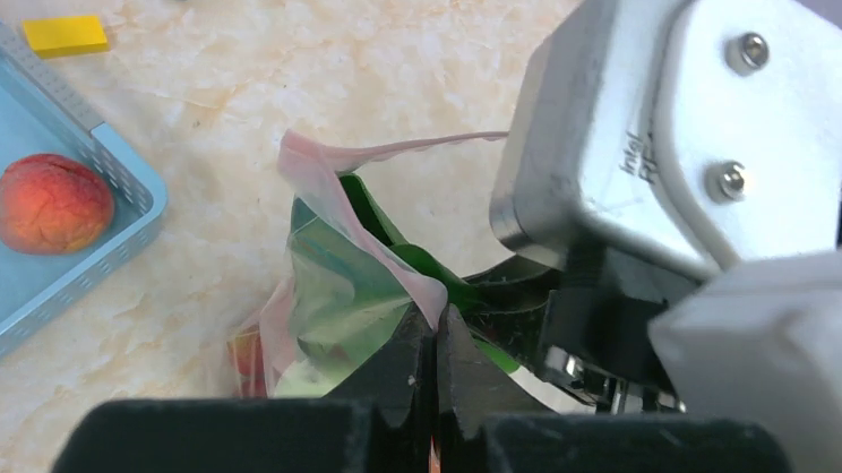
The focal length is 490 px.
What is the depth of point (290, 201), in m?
0.429
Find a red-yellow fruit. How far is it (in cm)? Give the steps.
Pixel: (53, 205)
Endpoints: (53, 154), (53, 254)
Apparent size = 254 − 154 = 100 px
Real size ≈ 6.4 cm
Depth = focal length × real size ÷ apparent size = 490 × 6.4 ÷ 100 = 31.4 cm
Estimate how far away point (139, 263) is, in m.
0.368
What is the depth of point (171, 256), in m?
0.379
